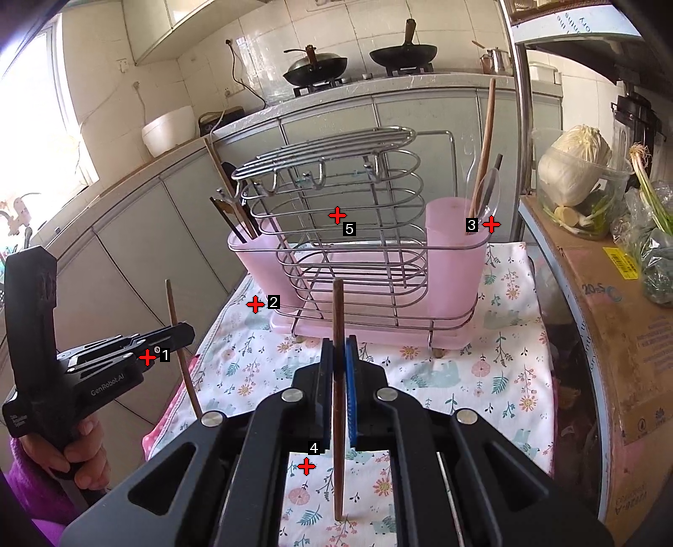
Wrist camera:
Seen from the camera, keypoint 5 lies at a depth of 1.180 m.
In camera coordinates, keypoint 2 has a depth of 0.426 m.
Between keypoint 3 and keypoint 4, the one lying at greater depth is keypoint 4.
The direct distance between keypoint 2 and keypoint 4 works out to 0.278 m.
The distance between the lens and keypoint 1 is 0.138 m.
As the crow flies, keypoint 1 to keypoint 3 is 0.278 m.
